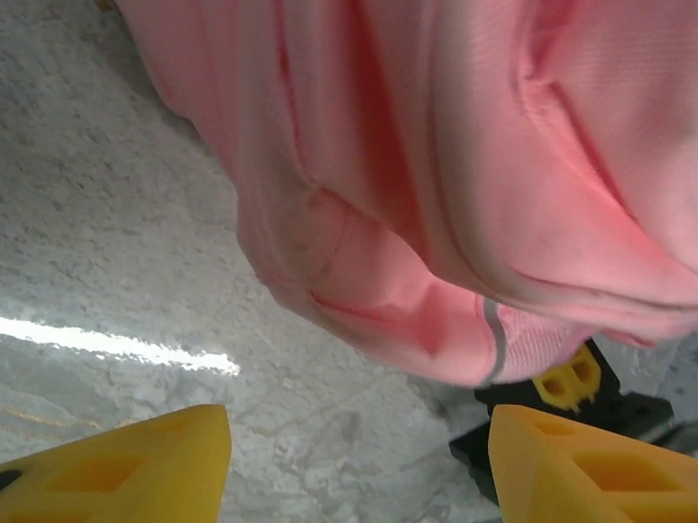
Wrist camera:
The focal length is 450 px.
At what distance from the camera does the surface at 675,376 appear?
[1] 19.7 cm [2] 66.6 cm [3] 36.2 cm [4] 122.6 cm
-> 2
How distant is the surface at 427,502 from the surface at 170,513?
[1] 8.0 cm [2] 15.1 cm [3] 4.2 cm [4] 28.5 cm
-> 4
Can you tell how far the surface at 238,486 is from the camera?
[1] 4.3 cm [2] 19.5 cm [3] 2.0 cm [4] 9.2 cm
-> 2
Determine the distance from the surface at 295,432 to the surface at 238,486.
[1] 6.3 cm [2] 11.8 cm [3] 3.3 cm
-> 3
